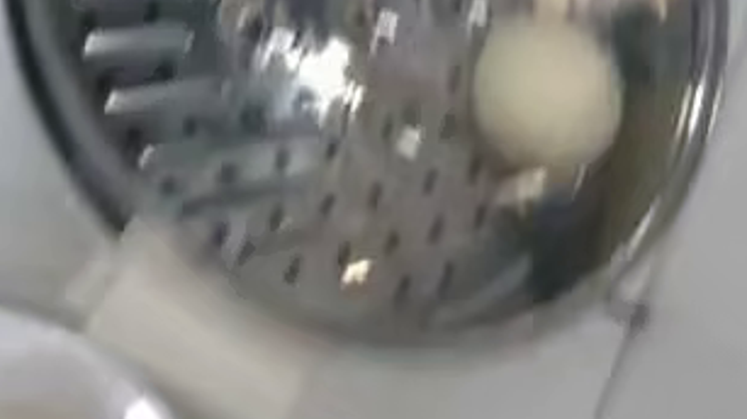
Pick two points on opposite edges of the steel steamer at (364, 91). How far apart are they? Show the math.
Physical size: about 27.6 cm
Edges: (32, 91), (721, 91)
Apparent size = 721 - 32 = 689 px
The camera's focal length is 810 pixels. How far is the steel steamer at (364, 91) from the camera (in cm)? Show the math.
Depth = focal length * physical size / apparent size = 810 * 27.6 / 689 = 32.4 cm
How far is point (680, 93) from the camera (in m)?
0.346
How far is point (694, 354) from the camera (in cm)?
59.3
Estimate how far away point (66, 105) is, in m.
0.299
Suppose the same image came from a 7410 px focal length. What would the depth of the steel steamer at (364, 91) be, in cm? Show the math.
Depth = focal length * physical size / apparent size = 7410 * 27.6 / 689 = 296.8 cm
